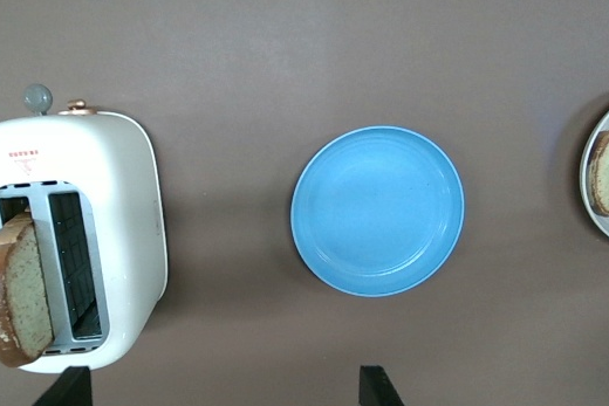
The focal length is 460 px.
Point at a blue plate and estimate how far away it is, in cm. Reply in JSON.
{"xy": [377, 210], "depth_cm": 53.2}
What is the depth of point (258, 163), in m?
0.524
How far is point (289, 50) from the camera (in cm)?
50.1
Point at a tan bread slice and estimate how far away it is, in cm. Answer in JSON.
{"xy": [11, 291], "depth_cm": 32.3}
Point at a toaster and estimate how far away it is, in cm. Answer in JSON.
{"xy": [79, 169], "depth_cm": 36.0}
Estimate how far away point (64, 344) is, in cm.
39.0
